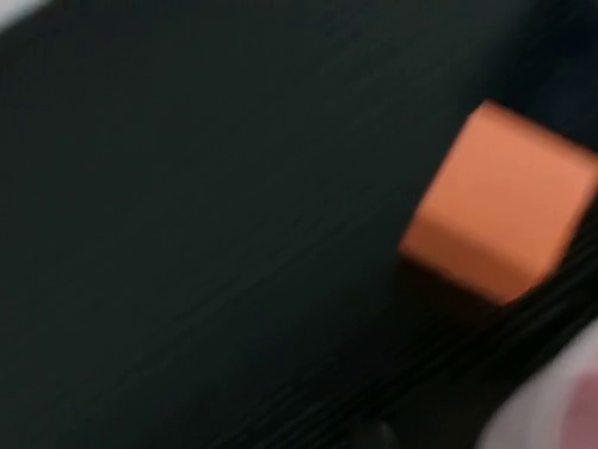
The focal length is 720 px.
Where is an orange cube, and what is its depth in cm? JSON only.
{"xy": [504, 201], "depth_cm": 21.8}
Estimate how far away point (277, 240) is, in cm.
25.3
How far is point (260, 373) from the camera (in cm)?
23.7
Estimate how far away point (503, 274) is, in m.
0.222
